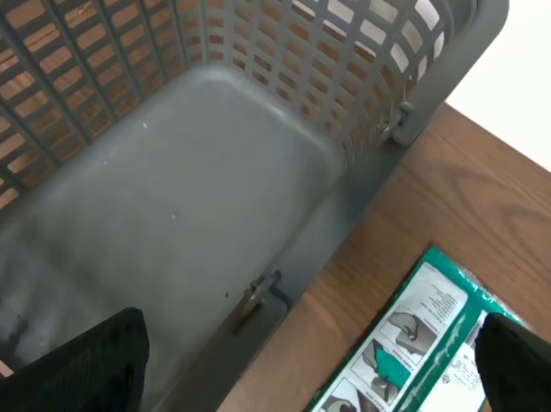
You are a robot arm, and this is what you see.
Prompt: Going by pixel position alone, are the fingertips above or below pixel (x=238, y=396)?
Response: Above.

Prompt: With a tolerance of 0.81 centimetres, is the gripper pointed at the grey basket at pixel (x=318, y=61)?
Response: Nope.

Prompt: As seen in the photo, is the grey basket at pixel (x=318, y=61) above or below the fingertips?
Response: Above.

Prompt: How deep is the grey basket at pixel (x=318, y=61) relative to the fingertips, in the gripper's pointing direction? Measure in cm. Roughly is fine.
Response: About 35 centimetres.

